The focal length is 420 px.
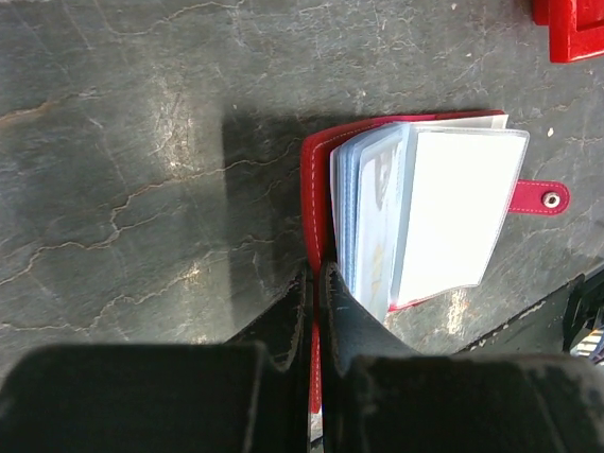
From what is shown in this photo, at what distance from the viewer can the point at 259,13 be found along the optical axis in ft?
0.445

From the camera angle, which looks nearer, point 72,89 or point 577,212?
point 72,89

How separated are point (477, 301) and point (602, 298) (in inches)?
9.51

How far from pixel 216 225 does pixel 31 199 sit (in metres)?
0.056

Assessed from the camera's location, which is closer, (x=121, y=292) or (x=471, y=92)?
(x=121, y=292)

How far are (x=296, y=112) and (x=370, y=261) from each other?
0.204 feet

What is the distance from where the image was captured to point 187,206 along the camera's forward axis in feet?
0.472

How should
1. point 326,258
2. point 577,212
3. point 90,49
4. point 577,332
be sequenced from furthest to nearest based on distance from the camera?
1. point 577,332
2. point 577,212
3. point 326,258
4. point 90,49

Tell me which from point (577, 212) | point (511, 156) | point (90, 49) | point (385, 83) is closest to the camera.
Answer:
point (90, 49)

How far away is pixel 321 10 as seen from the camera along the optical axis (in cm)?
14.7

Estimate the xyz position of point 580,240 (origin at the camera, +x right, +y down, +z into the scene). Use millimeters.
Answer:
(254, 13, 365)

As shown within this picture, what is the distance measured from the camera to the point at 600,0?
177mm

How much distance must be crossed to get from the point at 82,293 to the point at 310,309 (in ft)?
0.253

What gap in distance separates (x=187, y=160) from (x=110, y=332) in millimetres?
63

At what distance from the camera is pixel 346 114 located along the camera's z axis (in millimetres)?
169

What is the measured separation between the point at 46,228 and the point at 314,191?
7.9 cm

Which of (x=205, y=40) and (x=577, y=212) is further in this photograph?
(x=577, y=212)

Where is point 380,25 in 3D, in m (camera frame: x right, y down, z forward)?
(0.032, -0.081, 0.164)

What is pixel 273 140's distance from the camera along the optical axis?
0.154 meters

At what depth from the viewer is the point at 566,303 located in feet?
1.285

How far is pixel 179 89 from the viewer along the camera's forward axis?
0.426 ft

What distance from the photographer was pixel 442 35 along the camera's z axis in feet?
0.606

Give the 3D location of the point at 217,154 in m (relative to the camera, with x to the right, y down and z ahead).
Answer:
(-0.029, -0.025, 0.144)
